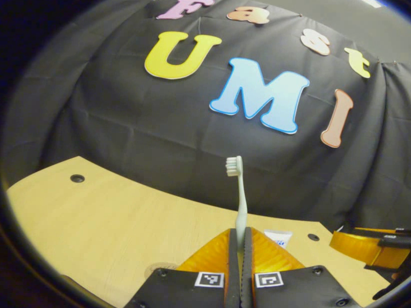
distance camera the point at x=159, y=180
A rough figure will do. 73 centimetres.
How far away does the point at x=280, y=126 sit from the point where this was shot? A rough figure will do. 65 centimetres.
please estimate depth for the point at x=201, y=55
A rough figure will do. 64 centimetres.
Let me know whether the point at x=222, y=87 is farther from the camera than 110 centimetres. No.
